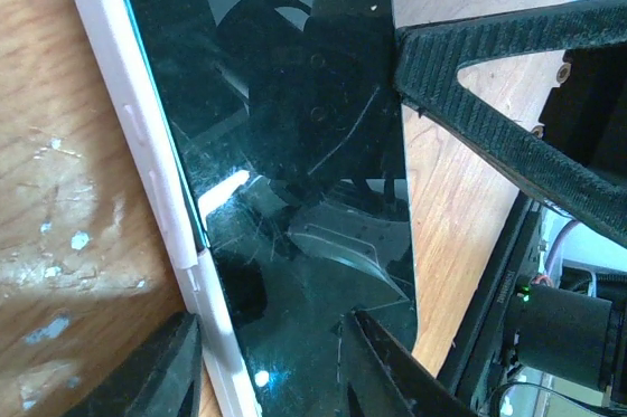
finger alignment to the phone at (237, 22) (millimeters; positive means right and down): [-6, -64]
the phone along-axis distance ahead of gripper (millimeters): 11
